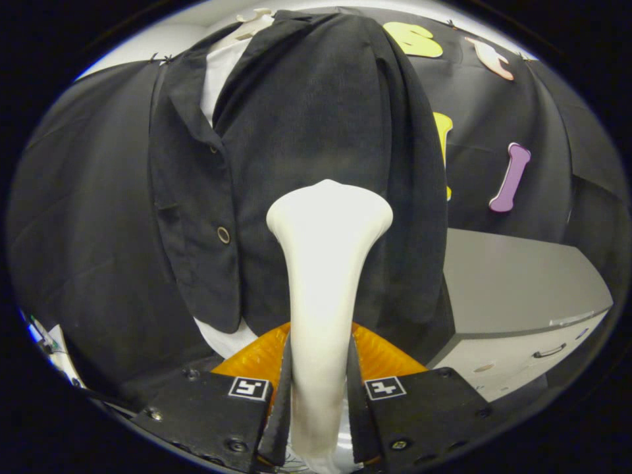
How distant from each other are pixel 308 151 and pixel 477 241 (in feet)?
1.139

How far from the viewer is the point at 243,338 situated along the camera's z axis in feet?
1.026

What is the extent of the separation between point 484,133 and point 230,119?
0.689 m

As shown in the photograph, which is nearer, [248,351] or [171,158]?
[248,351]

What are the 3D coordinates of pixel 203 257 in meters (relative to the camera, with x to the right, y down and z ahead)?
(-0.159, 0.033, 0.267)

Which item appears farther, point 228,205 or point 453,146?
point 453,146

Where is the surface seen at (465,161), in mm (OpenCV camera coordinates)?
(450, -267, 485)

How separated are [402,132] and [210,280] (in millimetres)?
328

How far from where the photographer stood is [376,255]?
8.11 inches

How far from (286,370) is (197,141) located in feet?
0.914

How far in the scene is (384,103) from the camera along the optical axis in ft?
0.562

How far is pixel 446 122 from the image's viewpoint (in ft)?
1.433

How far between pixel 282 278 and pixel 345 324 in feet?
0.440

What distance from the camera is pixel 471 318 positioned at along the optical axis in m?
0.178

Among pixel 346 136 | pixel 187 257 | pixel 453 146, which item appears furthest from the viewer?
pixel 453 146

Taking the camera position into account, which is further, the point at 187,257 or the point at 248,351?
the point at 187,257

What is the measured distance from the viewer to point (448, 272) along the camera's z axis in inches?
10.45

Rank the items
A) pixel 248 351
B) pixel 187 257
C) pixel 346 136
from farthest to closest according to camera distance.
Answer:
pixel 187 257 > pixel 346 136 > pixel 248 351

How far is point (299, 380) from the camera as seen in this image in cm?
9.2

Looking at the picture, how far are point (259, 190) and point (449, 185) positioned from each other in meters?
0.587

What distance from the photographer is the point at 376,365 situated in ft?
0.270

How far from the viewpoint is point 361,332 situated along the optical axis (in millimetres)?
119

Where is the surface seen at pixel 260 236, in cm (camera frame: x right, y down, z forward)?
(-6.0, -0.1, 22.2)
